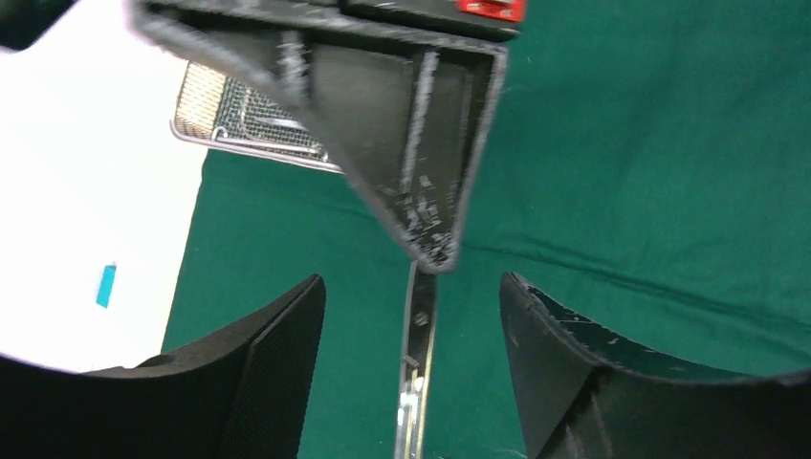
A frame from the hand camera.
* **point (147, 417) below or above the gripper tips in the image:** below
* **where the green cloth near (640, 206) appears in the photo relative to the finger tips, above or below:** above
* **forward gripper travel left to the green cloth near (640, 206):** 12.2 centimeters
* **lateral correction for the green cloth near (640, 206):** right by 16.3 centimeters
